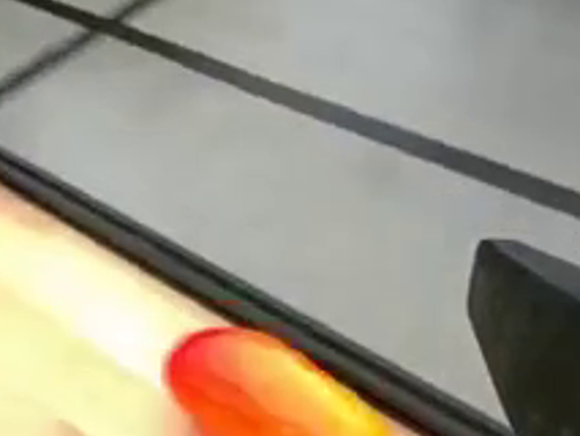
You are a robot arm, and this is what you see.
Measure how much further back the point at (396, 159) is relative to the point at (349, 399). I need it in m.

1.49 metres

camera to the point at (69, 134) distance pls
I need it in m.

2.04 metres

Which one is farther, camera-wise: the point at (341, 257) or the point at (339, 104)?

the point at (339, 104)

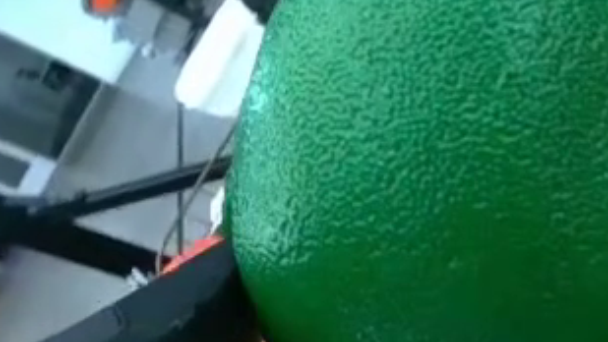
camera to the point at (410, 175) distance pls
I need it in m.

0.07 metres

